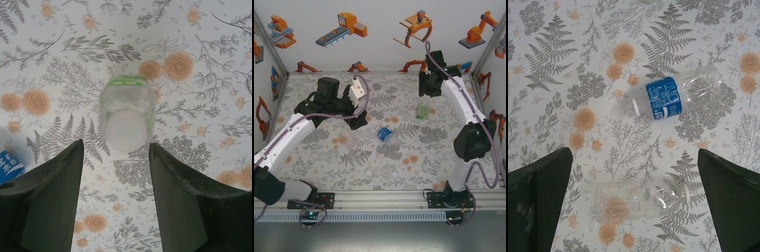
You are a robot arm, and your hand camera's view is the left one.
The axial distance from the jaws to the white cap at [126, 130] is 2.0 cm.
